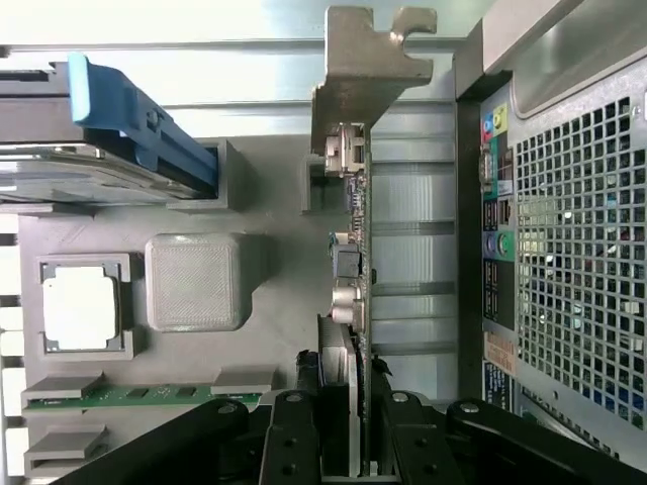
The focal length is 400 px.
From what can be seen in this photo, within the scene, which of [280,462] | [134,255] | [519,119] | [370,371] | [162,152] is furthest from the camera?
[134,255]

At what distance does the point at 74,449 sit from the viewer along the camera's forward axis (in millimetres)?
231

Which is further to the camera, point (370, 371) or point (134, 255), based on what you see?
point (134, 255)

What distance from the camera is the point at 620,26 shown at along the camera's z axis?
13.3 cm

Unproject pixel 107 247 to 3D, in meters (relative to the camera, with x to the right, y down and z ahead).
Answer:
(-0.134, 0.000, 0.247)

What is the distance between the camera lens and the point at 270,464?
7.6cm

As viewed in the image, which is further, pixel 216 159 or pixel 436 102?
pixel 436 102

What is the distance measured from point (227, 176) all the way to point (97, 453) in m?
0.190

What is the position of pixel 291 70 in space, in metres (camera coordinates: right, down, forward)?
(-0.020, -0.113, 0.254)

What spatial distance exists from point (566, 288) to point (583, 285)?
1.3cm

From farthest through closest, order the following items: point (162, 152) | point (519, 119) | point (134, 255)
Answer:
point (134, 255) > point (519, 119) > point (162, 152)

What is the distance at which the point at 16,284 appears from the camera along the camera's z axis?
255mm

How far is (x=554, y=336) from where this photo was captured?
173 mm

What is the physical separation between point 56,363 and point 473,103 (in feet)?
0.999

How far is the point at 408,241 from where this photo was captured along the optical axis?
0.261 m

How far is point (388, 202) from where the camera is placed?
0.851 feet

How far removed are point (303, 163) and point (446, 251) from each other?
0.372 ft

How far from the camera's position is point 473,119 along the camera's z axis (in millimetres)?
241

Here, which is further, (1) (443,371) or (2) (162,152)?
(1) (443,371)

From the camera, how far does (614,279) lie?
13.8 centimetres

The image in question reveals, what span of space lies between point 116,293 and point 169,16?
178 mm

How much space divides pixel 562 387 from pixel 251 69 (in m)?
0.244

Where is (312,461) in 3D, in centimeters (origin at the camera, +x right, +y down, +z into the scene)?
(-0.2, 4.2, 7.7)
